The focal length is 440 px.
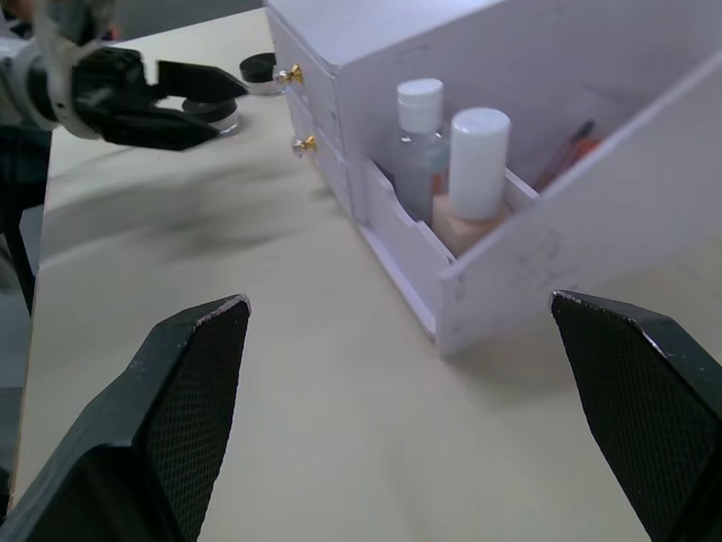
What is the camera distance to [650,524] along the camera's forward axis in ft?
0.23

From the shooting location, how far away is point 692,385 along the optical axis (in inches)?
2.41

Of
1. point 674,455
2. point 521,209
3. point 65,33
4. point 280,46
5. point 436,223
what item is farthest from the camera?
point 280,46

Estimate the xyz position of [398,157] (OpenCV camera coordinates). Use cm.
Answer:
(2.0, -6.1, 24.7)

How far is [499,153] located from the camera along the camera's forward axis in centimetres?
18.5

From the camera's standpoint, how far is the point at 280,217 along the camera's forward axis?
342mm

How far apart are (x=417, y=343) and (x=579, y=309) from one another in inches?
6.72

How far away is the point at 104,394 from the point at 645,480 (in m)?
0.08

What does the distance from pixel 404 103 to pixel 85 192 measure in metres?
0.33

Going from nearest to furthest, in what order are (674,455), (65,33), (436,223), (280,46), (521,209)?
(674,455) → (521,209) → (436,223) → (65,33) → (280,46)

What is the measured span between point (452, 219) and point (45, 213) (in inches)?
14.34

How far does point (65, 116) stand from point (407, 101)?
0.24m

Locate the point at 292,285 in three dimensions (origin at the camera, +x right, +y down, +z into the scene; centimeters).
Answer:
(-4.6, 1.2, 29.5)

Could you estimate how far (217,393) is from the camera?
0.08 m

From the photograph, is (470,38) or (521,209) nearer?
(521,209)

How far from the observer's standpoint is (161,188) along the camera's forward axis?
1.272 ft

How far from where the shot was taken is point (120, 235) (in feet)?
1.15

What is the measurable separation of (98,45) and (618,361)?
367 mm

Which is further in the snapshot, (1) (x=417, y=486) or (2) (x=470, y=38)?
(2) (x=470, y=38)

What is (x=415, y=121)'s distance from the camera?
0.737 feet

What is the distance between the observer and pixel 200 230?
0.34 meters

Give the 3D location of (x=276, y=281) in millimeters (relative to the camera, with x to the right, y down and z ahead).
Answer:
(-58, 10, 298)

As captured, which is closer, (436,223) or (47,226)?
(436,223)
